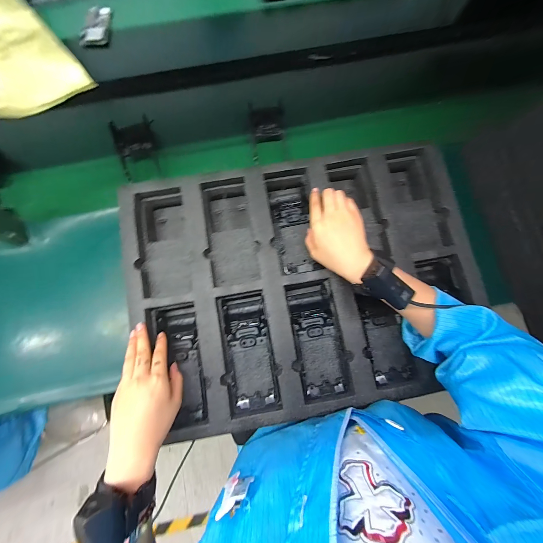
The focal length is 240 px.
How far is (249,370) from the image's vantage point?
403 mm

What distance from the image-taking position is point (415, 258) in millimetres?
417

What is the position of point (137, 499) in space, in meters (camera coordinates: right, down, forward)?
(-0.145, 0.246, 0.259)

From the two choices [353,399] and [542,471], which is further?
[353,399]

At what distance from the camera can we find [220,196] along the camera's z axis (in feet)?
1.554

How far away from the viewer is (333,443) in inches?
10.29

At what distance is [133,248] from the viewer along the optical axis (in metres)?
0.406

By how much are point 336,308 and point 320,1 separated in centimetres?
83.1

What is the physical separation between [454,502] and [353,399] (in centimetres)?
17.8

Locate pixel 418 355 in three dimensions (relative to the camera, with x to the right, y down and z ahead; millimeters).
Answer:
(224, 128, 364)

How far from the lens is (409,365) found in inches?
15.78

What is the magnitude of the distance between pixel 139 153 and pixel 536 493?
73.0cm

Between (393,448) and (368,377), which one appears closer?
(393,448)

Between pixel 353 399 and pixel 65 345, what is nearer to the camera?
pixel 353 399

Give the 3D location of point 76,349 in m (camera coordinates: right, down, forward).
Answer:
(-0.642, 0.258, 0.788)

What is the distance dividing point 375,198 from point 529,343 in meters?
0.295

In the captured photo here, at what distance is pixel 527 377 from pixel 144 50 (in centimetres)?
102.4

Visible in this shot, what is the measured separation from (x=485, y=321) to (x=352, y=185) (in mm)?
331

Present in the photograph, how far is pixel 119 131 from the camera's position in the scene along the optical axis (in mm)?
512

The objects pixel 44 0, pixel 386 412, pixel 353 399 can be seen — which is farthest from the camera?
pixel 44 0

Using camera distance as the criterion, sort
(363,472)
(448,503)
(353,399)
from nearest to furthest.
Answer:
(448,503)
(363,472)
(353,399)

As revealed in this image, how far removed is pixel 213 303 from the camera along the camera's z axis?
39.4 cm

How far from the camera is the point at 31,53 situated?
0.775ft
